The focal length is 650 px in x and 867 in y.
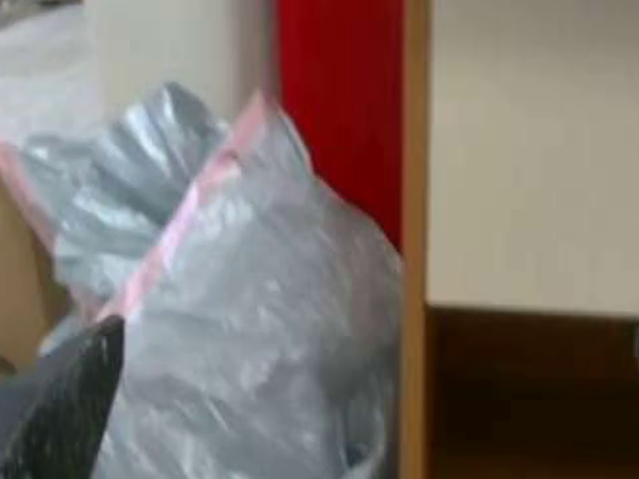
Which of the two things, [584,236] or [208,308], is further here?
[208,308]

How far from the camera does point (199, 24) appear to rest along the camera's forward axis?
94.0 cm

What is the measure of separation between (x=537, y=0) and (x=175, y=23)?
2.384 ft

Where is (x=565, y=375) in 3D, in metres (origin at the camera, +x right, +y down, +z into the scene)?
(0.257, 0.107, 0.667)

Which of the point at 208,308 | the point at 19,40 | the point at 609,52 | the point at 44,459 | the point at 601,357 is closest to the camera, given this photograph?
the point at 44,459

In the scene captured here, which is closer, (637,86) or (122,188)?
(637,86)

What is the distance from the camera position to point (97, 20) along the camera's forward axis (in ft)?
3.247

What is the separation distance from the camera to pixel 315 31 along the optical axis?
0.816 metres

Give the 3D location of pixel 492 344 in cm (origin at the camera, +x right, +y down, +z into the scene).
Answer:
(18.3, 8.4, 67.9)

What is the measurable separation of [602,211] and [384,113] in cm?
52.3

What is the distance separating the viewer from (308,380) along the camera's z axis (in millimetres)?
452

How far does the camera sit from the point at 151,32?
0.955 metres

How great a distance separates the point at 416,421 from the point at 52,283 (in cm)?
58.2

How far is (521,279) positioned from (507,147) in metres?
0.055

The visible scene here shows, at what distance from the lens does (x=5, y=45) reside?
300.1cm

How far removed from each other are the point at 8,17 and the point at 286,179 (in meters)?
3.612

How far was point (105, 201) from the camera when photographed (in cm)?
72.7

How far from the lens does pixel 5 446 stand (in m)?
0.086

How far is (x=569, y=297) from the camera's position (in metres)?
0.337

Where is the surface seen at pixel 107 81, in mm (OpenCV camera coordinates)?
(-323, -179, 1012)

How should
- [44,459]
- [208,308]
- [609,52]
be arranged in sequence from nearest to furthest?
[44,459], [609,52], [208,308]

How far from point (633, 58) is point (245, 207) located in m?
0.289

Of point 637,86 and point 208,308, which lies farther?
point 208,308
